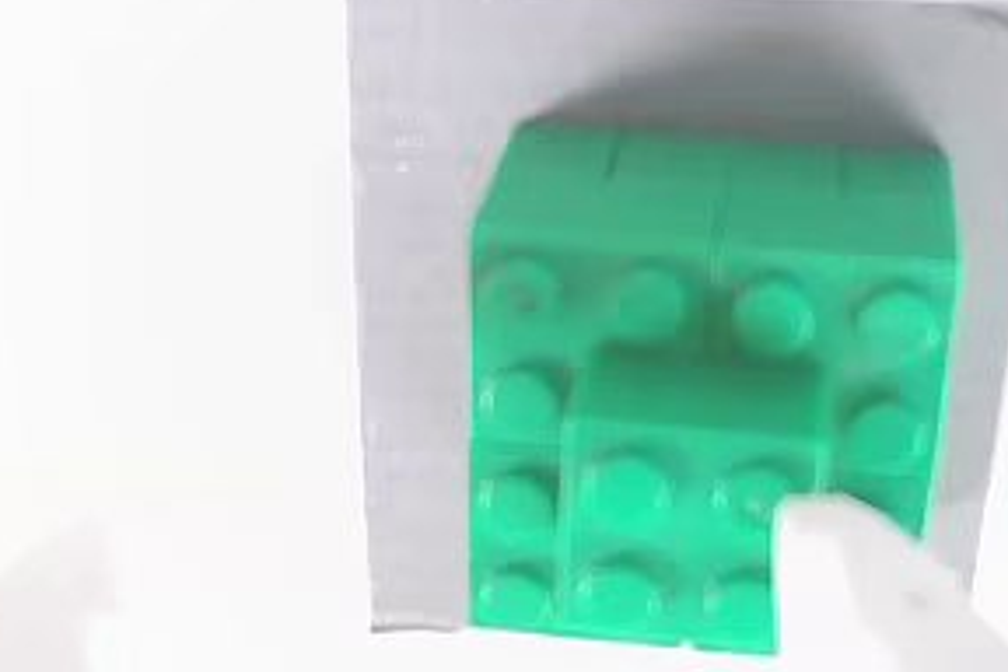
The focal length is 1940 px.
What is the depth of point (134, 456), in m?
0.16
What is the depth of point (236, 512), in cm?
15.7
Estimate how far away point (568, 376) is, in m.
0.13
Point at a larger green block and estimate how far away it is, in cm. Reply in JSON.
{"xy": [712, 316], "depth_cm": 12.3}
